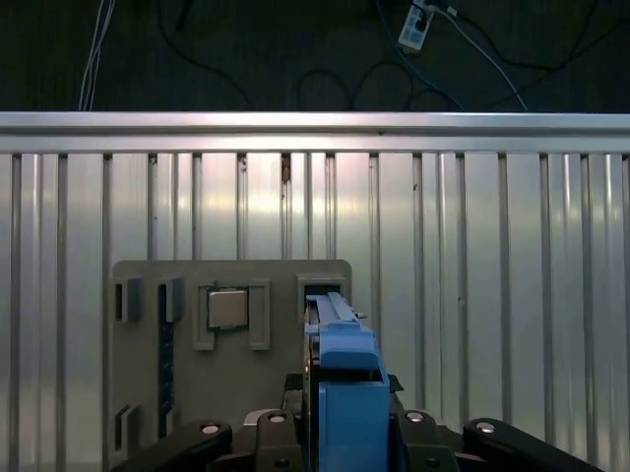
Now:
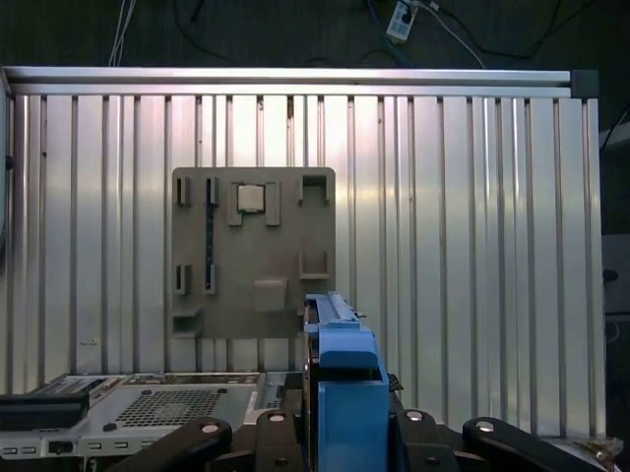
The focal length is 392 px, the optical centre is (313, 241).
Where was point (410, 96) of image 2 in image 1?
[459, 153]
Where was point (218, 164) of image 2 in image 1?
[180, 254]
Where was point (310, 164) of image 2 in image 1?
[315, 254]
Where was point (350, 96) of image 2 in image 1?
[373, 153]
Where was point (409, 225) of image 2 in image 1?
[459, 339]
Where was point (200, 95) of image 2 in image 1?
[154, 153]
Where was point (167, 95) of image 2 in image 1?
[107, 153]
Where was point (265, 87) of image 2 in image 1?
[249, 139]
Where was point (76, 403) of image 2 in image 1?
out of view
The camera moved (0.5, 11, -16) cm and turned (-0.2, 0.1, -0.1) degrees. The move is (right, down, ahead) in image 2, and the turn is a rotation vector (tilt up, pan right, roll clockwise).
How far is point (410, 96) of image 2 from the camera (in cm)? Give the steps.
Match in image 1: (459, 153)
Lens distortion: small
Without the rotation = (459, 153) rotated by (0.2, -0.1, 0.1) degrees = (458, 152)
Parallax in y = 152 - 96 = 56 px
Pixels from centre = 152 - 241 = -89 px
Depth = (focal length · move down - pixels from centre · move ahead) / parallax = (392 · 11 - (-89) · (-16)) / 56 = (4312 - 1424) / 56 = 2888 / 56 = 51.6 cm
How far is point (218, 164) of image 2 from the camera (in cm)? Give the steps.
Match in image 1: (180, 254)
Lens distortion: small
Without the rotation = (180, 254) rotated by (0.2, -0.1, 0.1) degrees = (179, 252)
Parallax in y = 252 - 164 = 88 px
Pixels from centre = 252 - 241 = 11 px
Depth = (focal length · move down - pixels from centre · move ahead) / parallax = (392 · 11 - 11 · (-16)) / 88 = (4312 - (-176)) / 88 = 4488 / 88 = 51.0 cm
